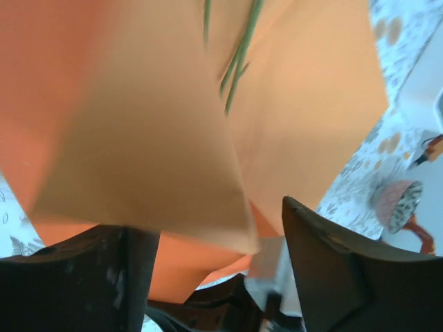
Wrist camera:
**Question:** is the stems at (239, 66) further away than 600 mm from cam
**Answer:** no

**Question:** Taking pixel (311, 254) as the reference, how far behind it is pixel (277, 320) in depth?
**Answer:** approx. 62 mm

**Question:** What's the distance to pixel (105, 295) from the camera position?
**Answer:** approx. 78 mm

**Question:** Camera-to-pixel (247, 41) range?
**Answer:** approx. 262 mm

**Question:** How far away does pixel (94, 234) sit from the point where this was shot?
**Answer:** approx. 89 mm

